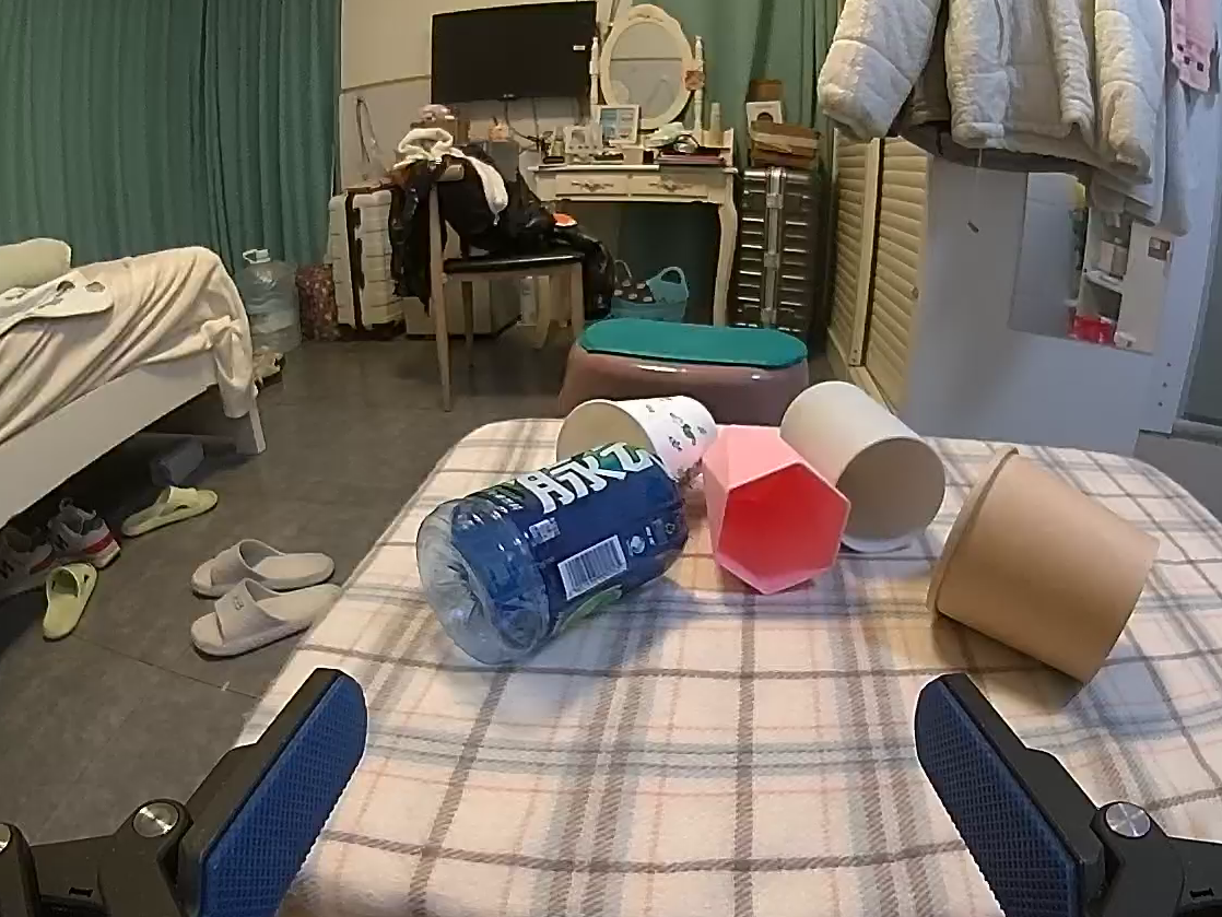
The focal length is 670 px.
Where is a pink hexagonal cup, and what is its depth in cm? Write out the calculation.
Pixel: (774, 515)
Edges: (714, 558), (807, 464)
Apparent span = √((807 - 714)² + (558 - 464)²) = 132 px
Physical span ≈ 6.2 cm
Distance = focal length × physical span / apparent span = 670 × 6.2 / 132 = 31.5 cm
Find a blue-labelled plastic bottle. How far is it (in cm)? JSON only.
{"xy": [542, 553], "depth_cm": 25.6}
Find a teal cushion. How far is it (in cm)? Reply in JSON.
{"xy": [693, 341], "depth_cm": 90.4}
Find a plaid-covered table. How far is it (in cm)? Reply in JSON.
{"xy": [665, 777], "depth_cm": 22.4}
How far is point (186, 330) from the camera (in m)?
1.307
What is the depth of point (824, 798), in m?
0.212
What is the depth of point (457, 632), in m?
0.277
